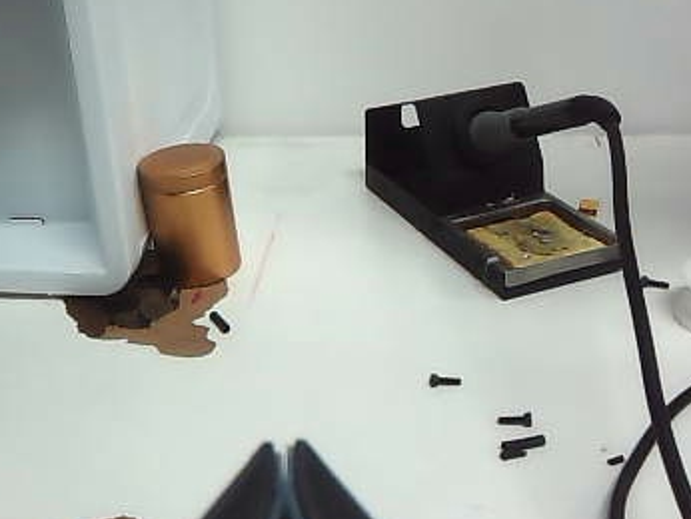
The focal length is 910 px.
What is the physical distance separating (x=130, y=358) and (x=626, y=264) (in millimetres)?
233

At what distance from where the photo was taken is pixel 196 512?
34.8 centimetres

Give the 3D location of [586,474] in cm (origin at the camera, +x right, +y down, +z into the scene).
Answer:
(9.4, 8.4, 37.0)

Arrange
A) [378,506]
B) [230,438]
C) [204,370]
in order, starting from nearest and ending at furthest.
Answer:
1. [378,506]
2. [230,438]
3. [204,370]

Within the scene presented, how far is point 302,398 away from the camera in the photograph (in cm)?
41.0

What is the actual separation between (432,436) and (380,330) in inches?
3.24

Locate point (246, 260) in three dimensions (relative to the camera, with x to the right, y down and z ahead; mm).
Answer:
(-57, 1, 523)

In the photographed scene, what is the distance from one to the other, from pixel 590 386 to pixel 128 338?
220mm

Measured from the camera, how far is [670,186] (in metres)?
0.61

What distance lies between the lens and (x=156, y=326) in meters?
0.46

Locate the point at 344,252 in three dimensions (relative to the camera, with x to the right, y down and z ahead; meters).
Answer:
(-0.001, -0.004, 0.529)

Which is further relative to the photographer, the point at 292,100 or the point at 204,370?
the point at 292,100

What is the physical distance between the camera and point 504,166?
21.43 inches

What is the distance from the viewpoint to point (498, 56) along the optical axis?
2.216 ft

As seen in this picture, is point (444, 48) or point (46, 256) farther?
point (444, 48)

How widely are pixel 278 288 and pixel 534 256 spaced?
0.455 feet

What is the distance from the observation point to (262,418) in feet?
1.31

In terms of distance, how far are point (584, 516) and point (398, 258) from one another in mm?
206

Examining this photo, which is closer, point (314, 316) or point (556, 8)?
point (314, 316)

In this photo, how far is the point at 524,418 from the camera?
39.8cm

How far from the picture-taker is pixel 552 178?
616 mm

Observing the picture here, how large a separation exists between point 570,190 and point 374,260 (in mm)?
157

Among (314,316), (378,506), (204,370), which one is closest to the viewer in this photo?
(378,506)
